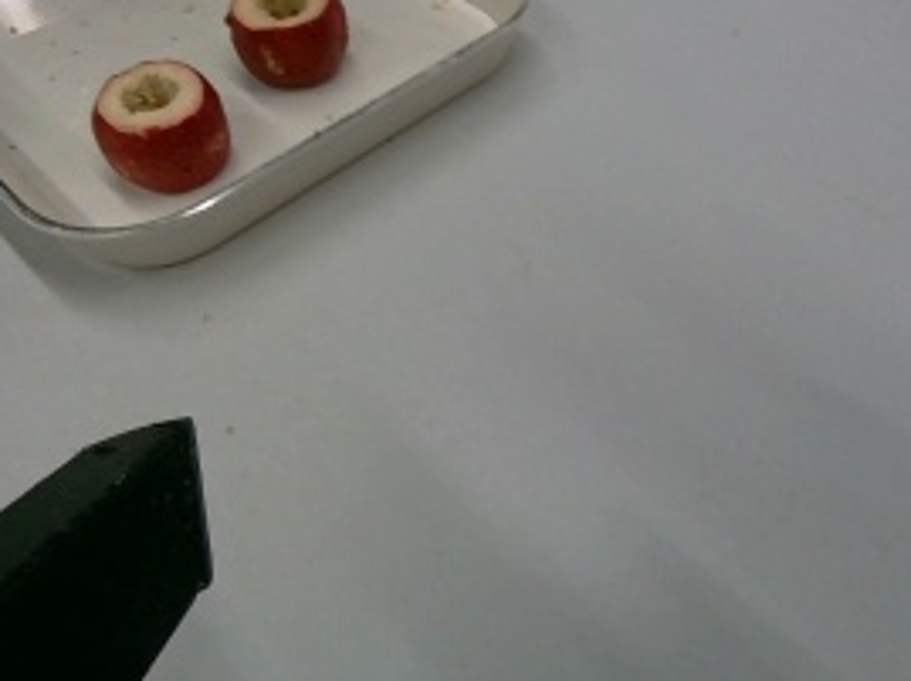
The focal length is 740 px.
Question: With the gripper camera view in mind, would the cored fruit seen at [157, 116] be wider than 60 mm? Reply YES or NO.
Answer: NO

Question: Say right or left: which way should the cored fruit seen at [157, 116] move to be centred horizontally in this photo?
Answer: right

